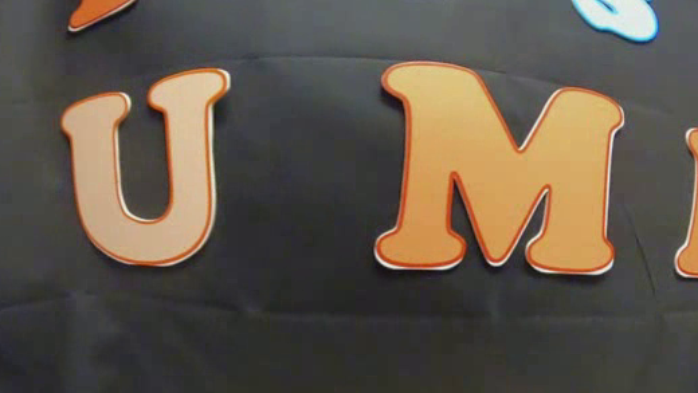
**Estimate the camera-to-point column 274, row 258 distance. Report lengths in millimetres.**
532

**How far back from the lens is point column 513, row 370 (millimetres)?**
530

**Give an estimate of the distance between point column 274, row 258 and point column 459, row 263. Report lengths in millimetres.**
237

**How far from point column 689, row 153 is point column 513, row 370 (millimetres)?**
459

